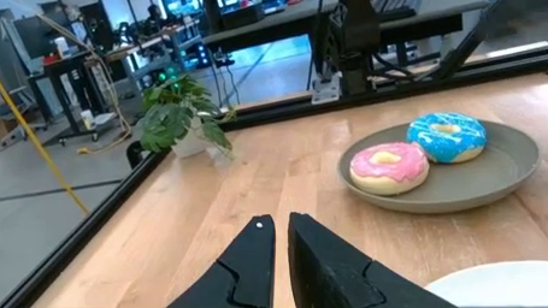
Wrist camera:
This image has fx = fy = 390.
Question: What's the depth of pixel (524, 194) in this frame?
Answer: 37.5 cm, roughly.

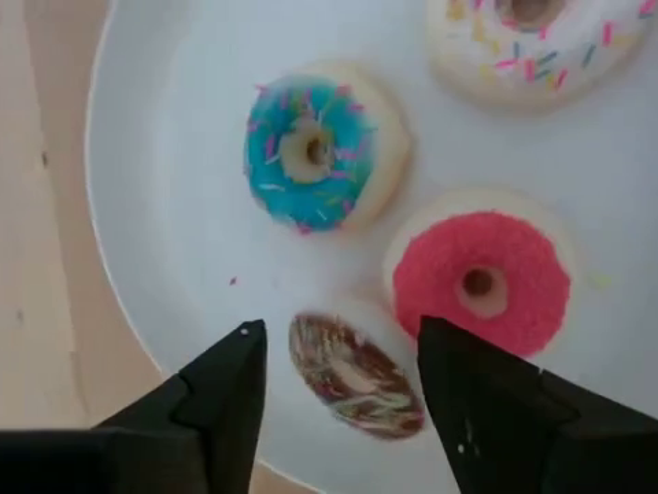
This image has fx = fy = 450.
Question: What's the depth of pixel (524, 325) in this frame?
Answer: 11.2 cm, roughly.

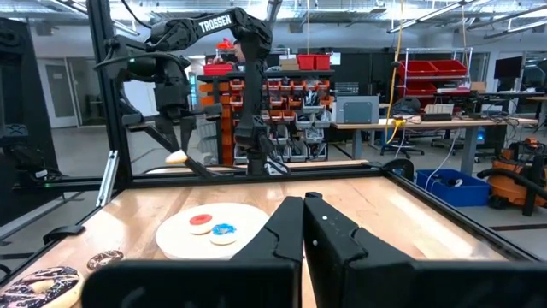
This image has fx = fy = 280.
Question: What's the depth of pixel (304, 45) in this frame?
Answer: 493.3 cm, roughly.

